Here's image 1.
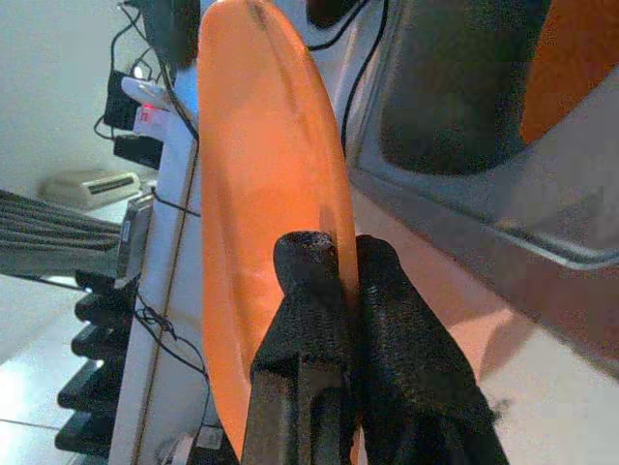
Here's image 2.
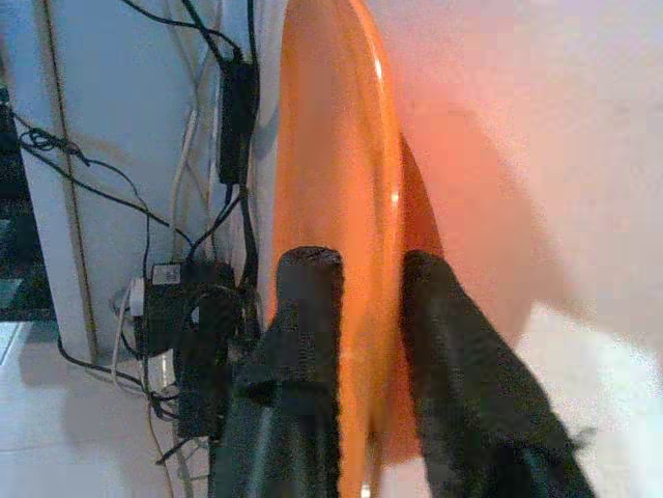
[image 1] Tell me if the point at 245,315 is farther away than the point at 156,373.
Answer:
no
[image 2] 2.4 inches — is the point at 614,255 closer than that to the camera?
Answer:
no
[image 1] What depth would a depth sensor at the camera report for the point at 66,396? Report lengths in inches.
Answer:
around 26.0 inches
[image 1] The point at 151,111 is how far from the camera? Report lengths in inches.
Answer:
around 22.2 inches
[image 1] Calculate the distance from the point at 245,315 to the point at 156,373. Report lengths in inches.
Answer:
around 19.1 inches
